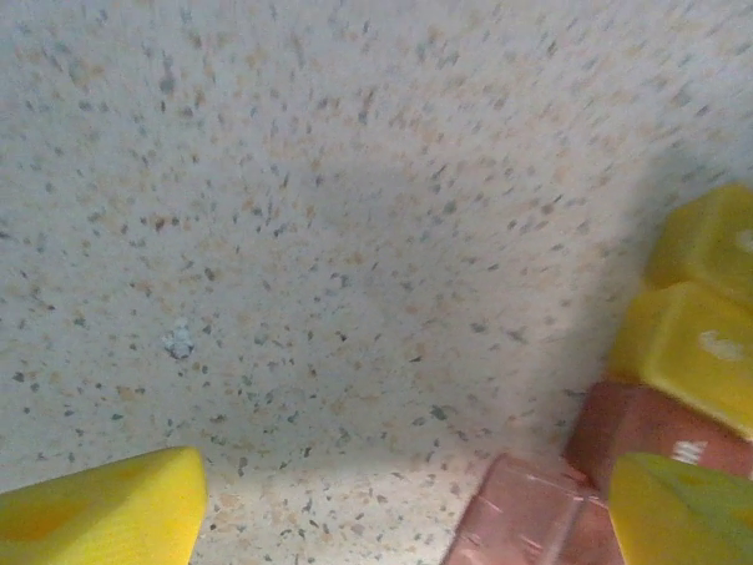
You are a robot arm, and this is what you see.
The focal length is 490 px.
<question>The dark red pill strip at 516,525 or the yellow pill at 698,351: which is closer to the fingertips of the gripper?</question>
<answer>dark red pill strip</answer>
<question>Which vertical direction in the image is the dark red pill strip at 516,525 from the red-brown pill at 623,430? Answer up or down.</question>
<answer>down</answer>
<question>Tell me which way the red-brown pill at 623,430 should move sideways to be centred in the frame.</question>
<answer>left</answer>
